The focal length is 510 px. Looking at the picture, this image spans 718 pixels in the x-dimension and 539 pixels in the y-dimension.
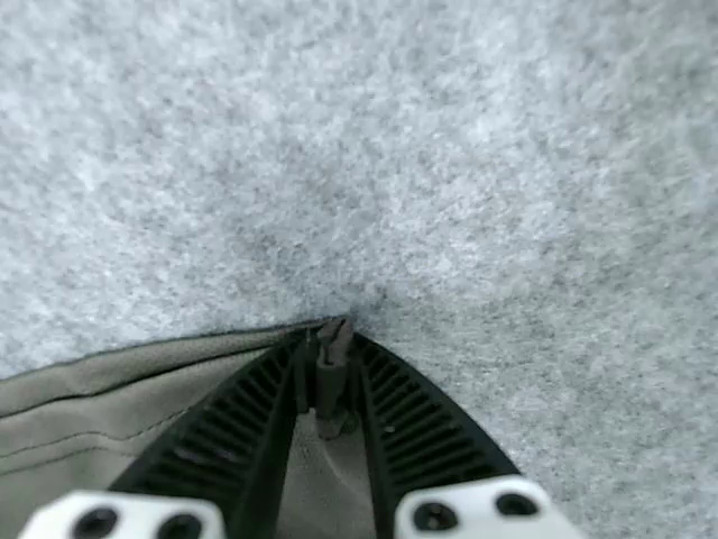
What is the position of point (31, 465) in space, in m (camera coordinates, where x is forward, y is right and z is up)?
(0.135, -0.083, -0.054)

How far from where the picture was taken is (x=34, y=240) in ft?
0.35

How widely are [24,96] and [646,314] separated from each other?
0.436 ft

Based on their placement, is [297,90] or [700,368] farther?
[700,368]

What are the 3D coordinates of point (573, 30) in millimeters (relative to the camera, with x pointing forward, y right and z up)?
(85, 38, 39)

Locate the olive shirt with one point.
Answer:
(101, 398)

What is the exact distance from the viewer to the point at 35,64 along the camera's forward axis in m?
0.09

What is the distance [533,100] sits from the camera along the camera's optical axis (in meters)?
0.09

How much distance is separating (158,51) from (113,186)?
2.8 cm

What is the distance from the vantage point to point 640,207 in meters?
0.10

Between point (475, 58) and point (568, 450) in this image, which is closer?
point (475, 58)

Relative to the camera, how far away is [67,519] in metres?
0.07

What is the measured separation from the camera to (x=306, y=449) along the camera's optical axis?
132mm

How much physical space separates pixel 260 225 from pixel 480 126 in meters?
0.05

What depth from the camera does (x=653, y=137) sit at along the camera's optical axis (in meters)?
0.09

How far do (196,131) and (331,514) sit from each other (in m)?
0.11

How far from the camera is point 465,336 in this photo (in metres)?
0.12
